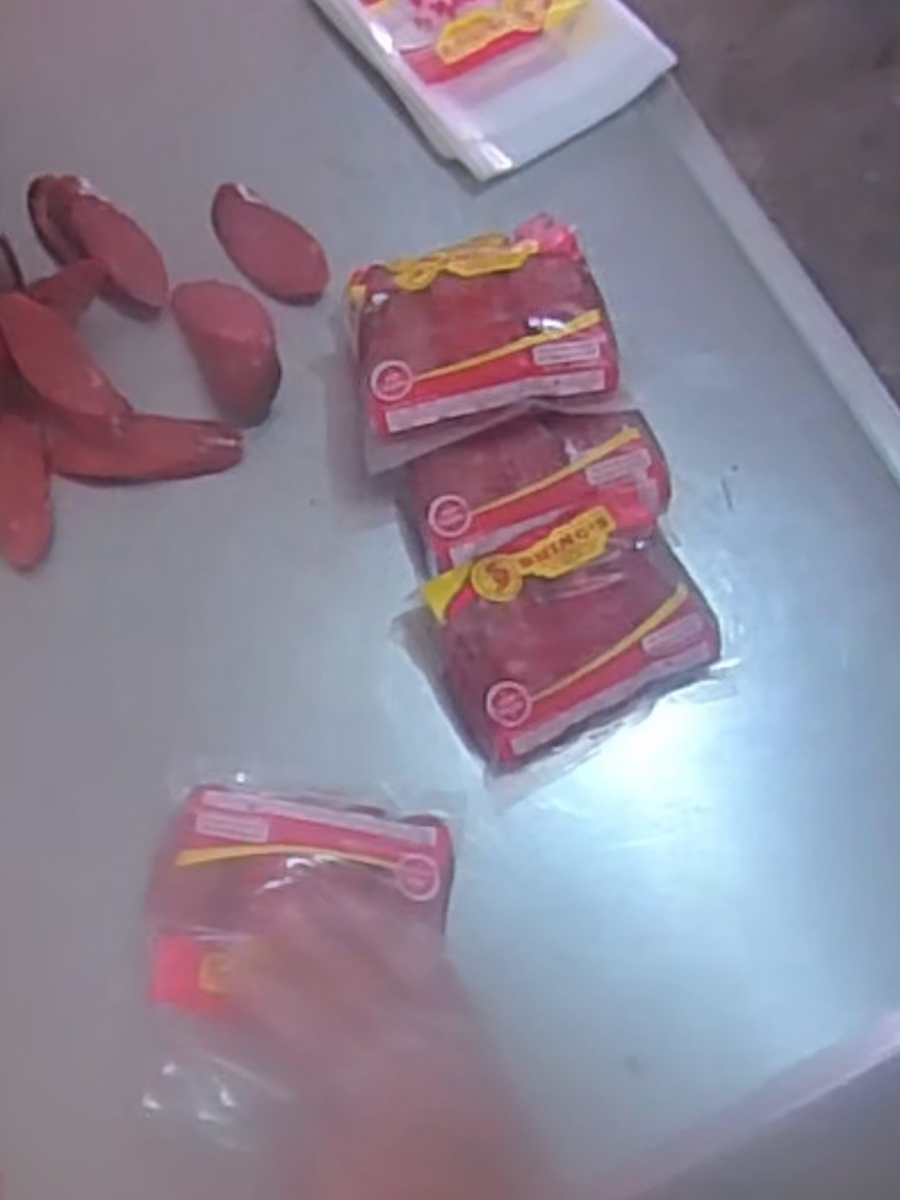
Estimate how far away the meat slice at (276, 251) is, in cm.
76.6
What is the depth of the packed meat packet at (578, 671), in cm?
65.6
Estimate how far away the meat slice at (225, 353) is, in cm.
72.3
